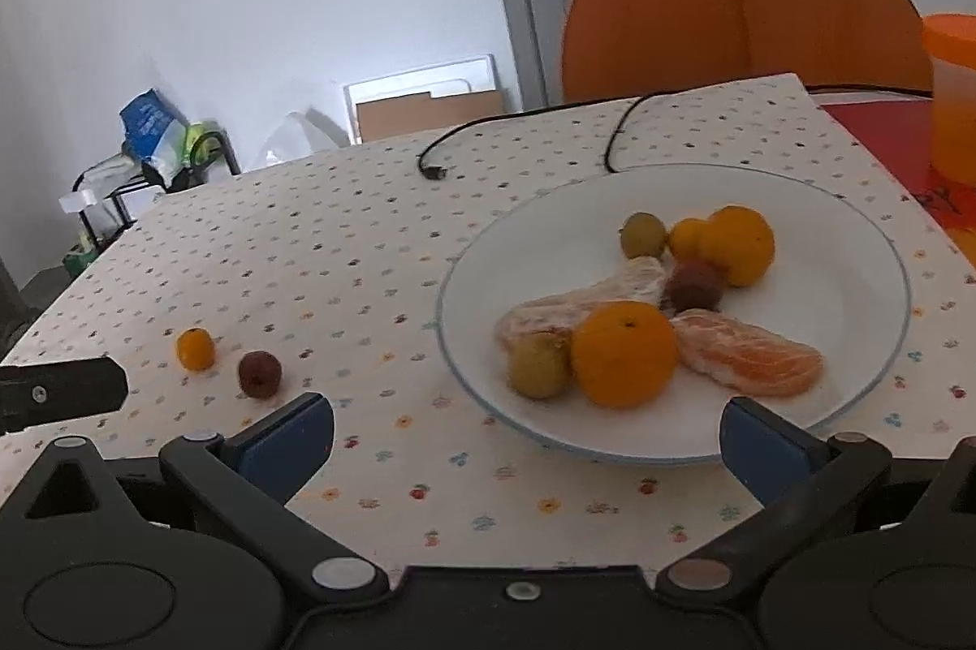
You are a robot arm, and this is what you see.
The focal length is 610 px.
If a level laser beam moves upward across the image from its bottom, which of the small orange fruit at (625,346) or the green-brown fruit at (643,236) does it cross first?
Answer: the small orange fruit
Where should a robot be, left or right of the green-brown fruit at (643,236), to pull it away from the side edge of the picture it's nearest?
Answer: left
